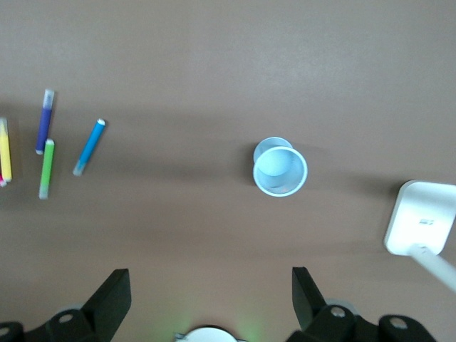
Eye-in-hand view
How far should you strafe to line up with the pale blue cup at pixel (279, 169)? 115mm right.
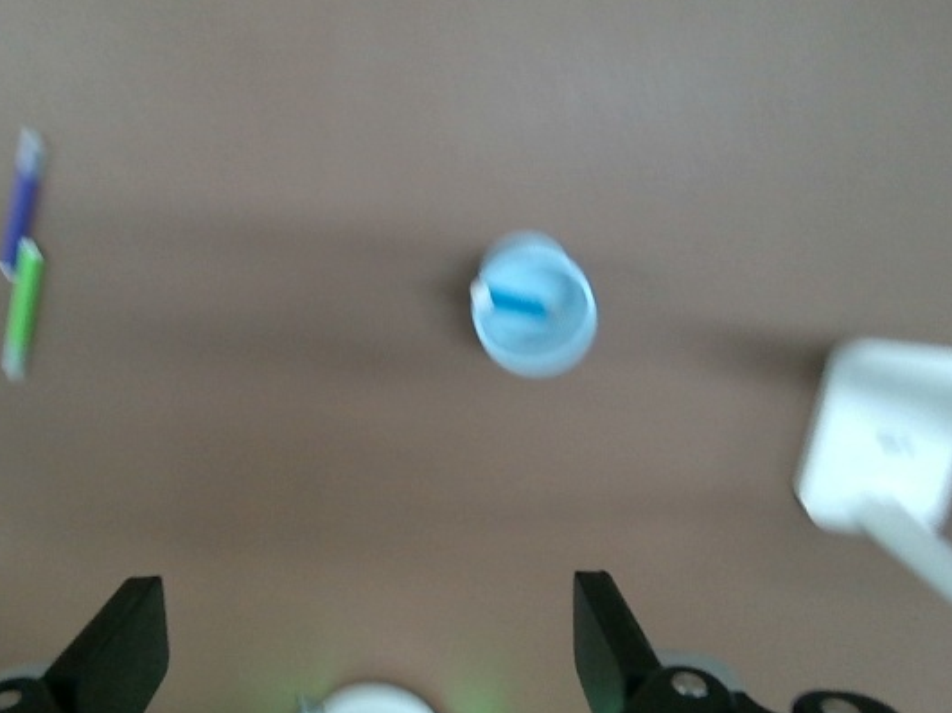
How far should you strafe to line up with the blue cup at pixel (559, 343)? 129mm right.
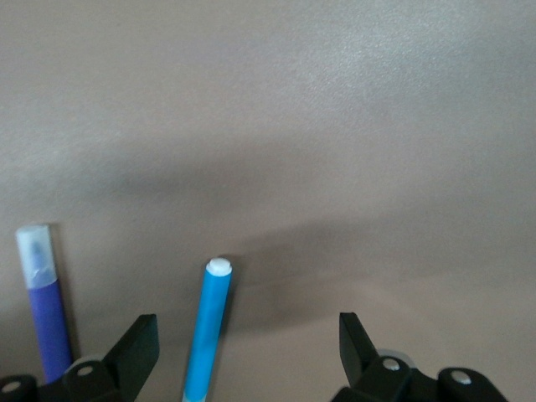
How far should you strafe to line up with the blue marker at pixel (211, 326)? 25mm left.
